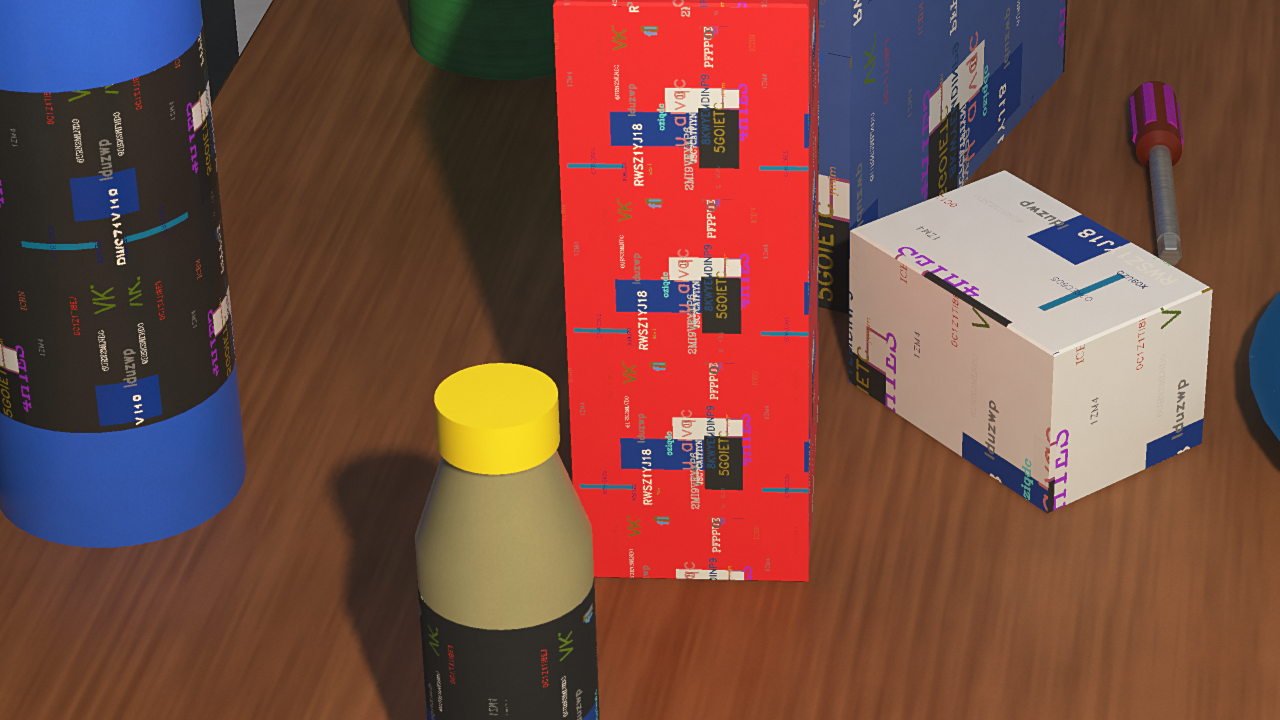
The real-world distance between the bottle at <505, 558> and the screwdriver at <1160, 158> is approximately 42.1 cm.
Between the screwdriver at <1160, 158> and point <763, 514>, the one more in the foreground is point <763, 514>.
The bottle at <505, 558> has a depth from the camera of 86.1 cm.
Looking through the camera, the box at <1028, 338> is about 102.7 cm away.
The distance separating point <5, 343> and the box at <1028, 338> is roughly 29.4 cm.
